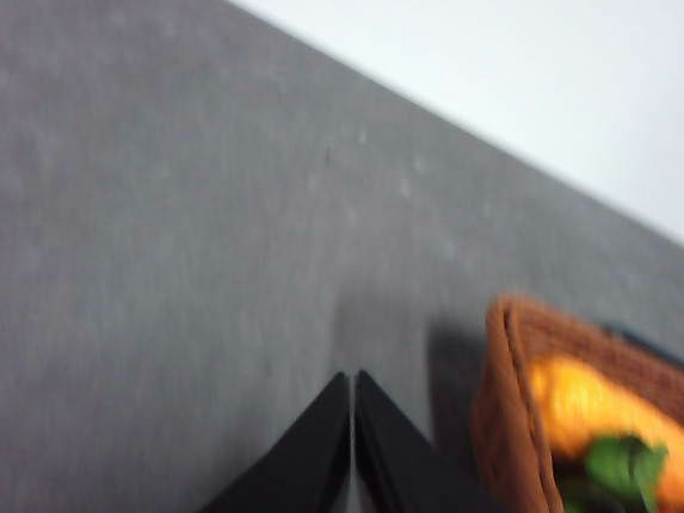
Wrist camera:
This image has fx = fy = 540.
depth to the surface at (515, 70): 27.7 inches.
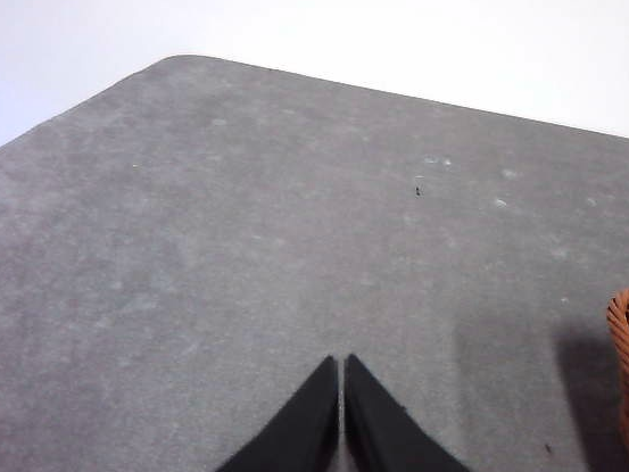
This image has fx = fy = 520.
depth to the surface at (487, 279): 14.7 inches.
